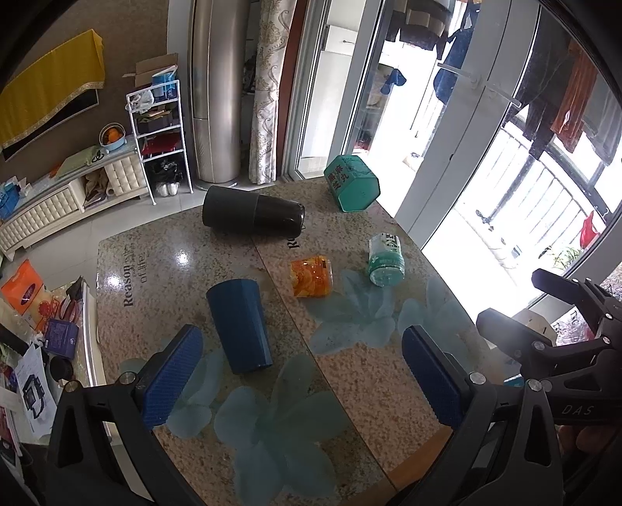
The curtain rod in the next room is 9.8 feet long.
Is the point at 154,367 less than 3 cm away from where the picture was taken?

No

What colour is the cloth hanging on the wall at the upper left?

The cloth is yellow.

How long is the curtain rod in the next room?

The curtain rod in the next room is 9.8 feet long.

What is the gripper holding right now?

Nothing, it's empty.

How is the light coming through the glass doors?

Very bright and overexposed.

